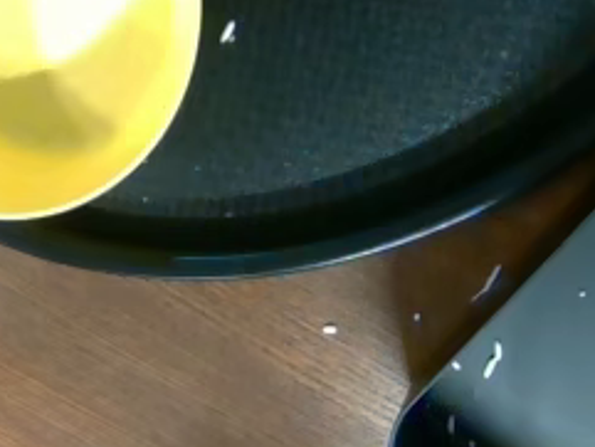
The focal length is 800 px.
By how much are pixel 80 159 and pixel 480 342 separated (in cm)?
14.1

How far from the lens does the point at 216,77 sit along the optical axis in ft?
0.851

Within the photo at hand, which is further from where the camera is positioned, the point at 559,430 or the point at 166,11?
the point at 559,430

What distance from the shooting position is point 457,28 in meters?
0.251

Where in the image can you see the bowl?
[6,16]

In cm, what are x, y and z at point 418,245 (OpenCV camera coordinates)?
(3.6, 0.8, 26.9)

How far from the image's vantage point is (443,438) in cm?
28.2

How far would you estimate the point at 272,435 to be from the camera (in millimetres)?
291

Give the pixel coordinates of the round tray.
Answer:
(448, 58)

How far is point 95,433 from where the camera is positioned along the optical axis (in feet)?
0.976

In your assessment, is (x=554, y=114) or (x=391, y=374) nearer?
(x=554, y=114)

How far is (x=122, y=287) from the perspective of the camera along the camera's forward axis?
0.281 metres

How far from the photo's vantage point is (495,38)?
251mm

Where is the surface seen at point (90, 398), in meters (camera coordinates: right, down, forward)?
(-0.079, 0.067, 0.294)

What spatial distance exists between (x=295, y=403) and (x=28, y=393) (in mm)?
103

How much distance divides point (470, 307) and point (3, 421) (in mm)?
179

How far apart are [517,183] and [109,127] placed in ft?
0.401

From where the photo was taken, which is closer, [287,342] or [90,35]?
[90,35]

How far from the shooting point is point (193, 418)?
0.292 m
